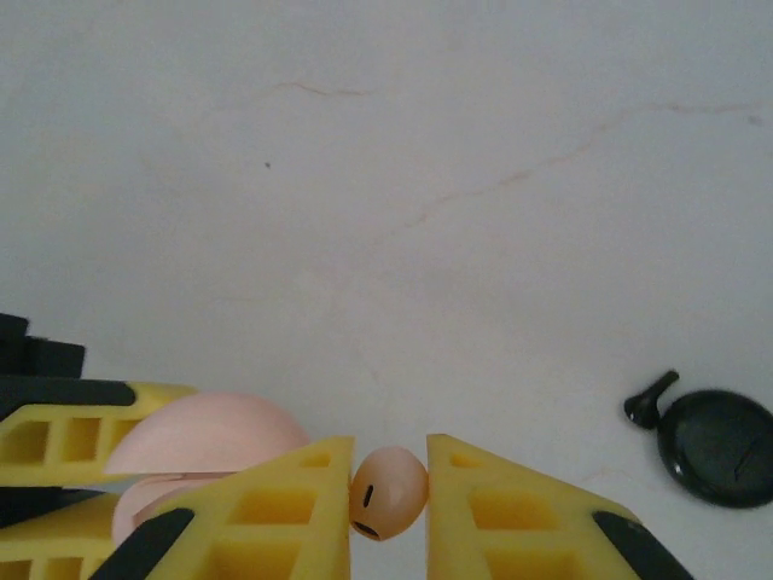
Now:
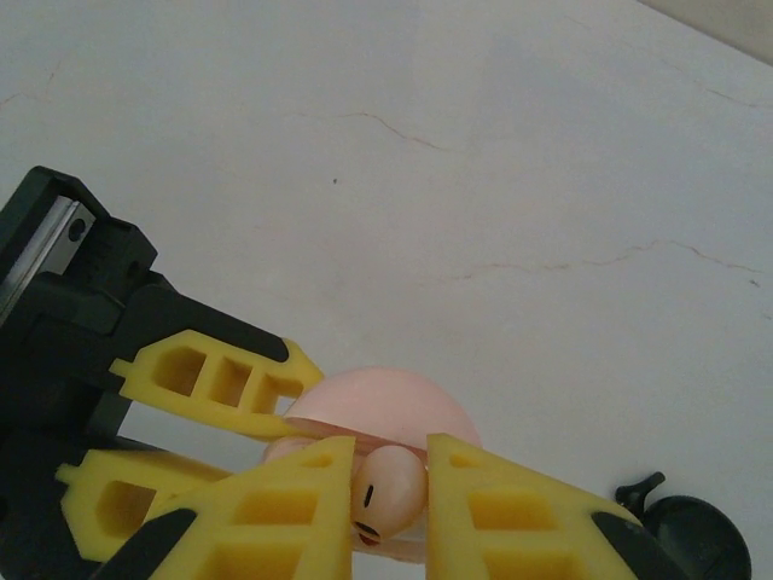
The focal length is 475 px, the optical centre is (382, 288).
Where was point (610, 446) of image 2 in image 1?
[611, 356]
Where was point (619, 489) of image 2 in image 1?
[626, 403]
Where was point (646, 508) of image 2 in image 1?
[661, 411]
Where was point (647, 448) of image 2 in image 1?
[655, 347]
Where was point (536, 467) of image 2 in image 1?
[533, 399]
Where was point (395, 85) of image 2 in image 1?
[306, 42]
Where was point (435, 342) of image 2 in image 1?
[400, 299]
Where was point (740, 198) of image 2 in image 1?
[721, 26]
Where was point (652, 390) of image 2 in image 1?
[650, 281]
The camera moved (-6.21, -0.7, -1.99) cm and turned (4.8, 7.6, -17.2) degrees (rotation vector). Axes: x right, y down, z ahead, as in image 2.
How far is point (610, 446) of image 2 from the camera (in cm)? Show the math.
In image 1: (611, 356)
Lens distortion: small
Without the rotation = (611, 356) rotated by (-4.8, -7.6, 17.2) degrees = (508, 446)
Parallax in x = 508 - 610 = -102 px
Pixels from centre = 508 - 382 = 126 px
Depth = (focal length · move right - pixels from centre · move ahead) / parallax = (475 · (-6.21) - 126 · (-1.99)) / (-102) = (-2949.75 - (-250.74)) / (-102) = -2699.01 / (-102) = 26.5 cm
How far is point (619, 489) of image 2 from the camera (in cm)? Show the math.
In image 1: (626, 403)
Lens distortion: small
Without the rotation = (626, 403) rotated by (-4.8, -7.6, 17.2) degrees = (509, 495)
Parallax in x = 509 - 619 = -110 px
Pixels from centre = 509 - 382 = 127 px
Depth = (focal length · move right - pixels from centre · move ahead) / parallax = (475 · (-6.21) - 127 · (-1.99)) / (-110) = (-2949.75 - (-252.73)) / (-110) = -2697.02 / (-110) = 24.5 cm
